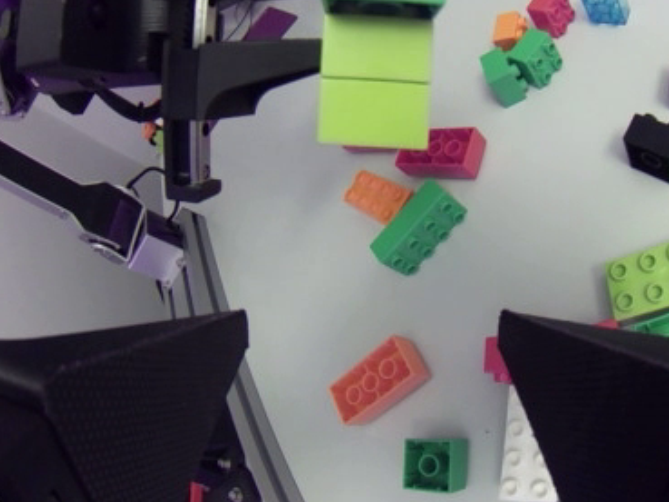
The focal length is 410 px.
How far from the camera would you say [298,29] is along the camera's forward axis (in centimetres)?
62.8

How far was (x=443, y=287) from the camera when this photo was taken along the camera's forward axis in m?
0.27

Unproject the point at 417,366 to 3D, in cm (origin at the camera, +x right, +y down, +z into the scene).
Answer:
(4.9, 7.1, 24.1)

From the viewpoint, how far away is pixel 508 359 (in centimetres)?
10.4

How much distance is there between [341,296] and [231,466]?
166 mm

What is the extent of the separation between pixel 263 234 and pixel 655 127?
381 millimetres

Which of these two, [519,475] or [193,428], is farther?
[519,475]

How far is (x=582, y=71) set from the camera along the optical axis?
232 mm

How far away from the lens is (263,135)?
0.55 metres

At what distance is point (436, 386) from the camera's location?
243 mm

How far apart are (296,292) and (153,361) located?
1.005 feet

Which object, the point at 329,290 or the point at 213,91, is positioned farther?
the point at 329,290

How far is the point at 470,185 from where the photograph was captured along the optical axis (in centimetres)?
27.5

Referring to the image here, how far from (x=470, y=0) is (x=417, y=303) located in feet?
0.99

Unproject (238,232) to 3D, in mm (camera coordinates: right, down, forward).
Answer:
(-117, -21, 495)

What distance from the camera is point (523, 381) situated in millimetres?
95

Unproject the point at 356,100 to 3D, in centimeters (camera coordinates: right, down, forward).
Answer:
(0.6, -4.3, 11.2)

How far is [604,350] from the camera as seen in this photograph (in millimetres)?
61

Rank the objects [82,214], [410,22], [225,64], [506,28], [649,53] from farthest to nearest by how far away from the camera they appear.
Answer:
[82,214]
[506,28]
[649,53]
[225,64]
[410,22]

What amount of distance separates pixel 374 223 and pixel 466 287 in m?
0.10

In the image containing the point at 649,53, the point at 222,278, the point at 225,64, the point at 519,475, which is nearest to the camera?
the point at 225,64

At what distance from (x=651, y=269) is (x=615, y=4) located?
0.636 feet
